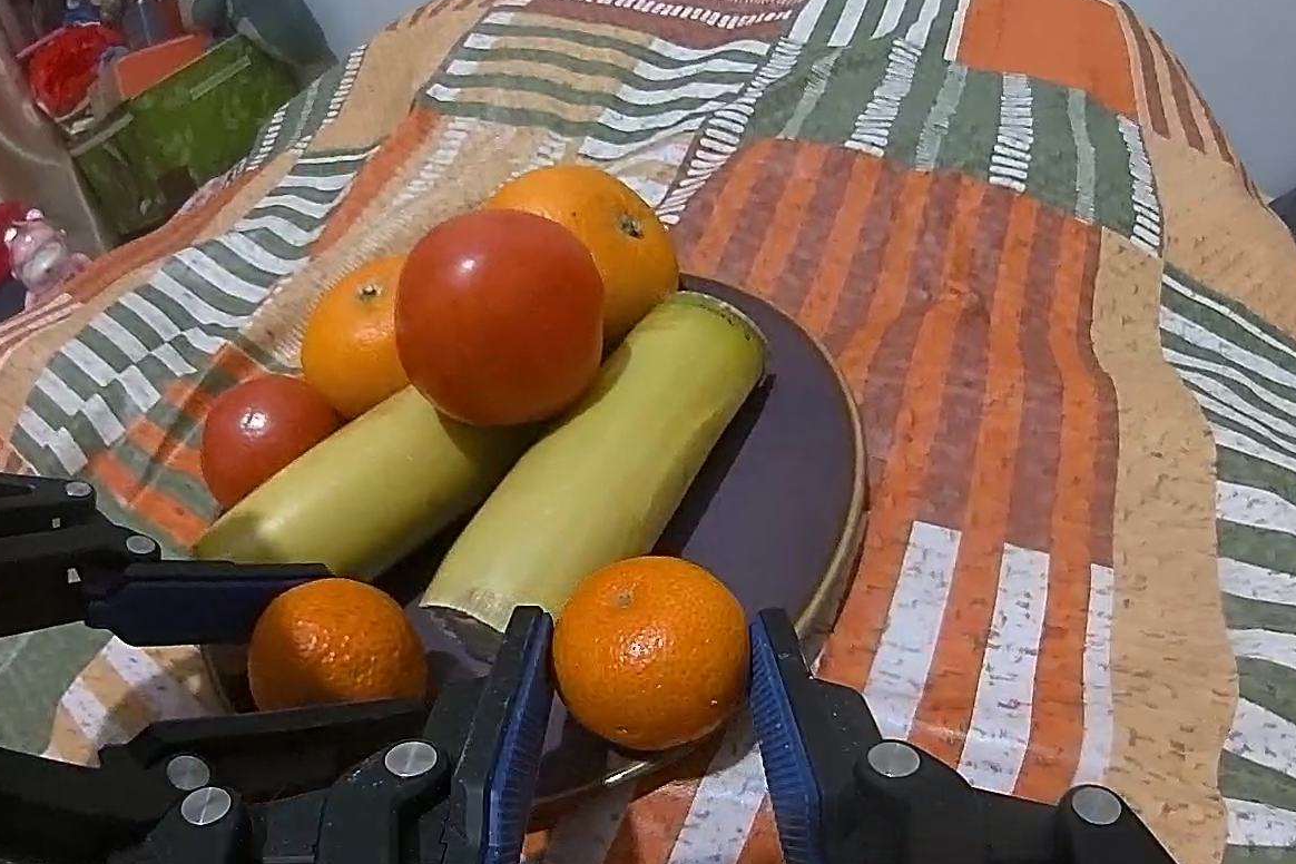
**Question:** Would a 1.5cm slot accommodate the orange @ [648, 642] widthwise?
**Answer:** no

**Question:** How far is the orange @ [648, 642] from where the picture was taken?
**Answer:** around 10.3cm

